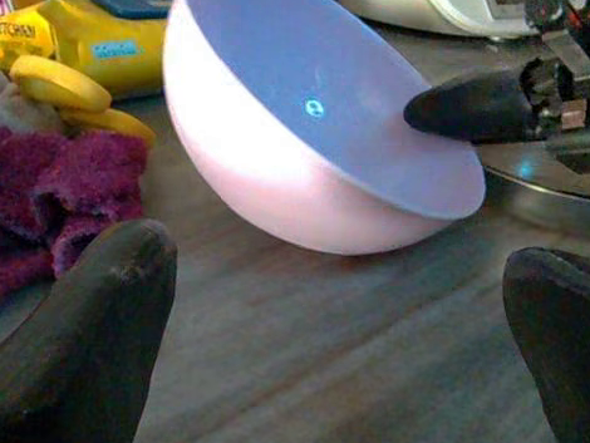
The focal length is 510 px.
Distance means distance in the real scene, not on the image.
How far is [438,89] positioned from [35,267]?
183 mm

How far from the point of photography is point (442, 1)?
0.54m

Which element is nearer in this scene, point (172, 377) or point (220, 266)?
point (172, 377)

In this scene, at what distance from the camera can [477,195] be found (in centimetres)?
19.8

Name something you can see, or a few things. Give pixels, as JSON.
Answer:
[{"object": "bowl", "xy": [301, 137]}]

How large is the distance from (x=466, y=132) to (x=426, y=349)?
112 millimetres

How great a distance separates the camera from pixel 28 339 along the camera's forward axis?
63 millimetres

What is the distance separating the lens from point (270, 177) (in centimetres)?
15.7

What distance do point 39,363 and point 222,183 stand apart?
11.7 cm

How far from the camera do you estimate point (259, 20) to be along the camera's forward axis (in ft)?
0.77

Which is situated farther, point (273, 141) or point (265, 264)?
point (265, 264)

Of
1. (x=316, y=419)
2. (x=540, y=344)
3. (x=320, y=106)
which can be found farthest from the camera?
(x=320, y=106)

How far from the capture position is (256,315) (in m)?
0.17

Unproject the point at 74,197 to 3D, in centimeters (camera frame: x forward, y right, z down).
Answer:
(18.7, -8.1, -0.9)

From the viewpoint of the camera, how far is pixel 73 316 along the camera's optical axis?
0.07 meters

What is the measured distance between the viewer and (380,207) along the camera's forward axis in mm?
152

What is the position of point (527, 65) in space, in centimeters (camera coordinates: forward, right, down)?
(20.0, 9.3, -6.2)

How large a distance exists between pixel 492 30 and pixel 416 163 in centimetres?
40.9
